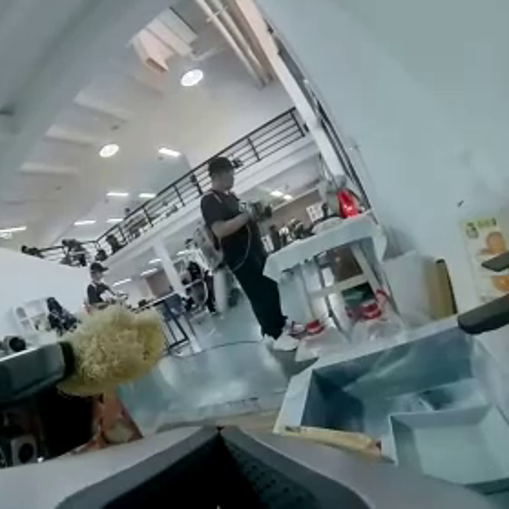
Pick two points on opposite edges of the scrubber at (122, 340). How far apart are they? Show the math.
True span ≈ 6.8 cm
Opposite edges: (73, 370), (159, 318)
Span in pixels = √((159 − 73)² + (370 − 318)²) = 100 px
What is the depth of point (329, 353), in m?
1.11
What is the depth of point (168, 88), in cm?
508.6
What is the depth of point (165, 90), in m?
5.13
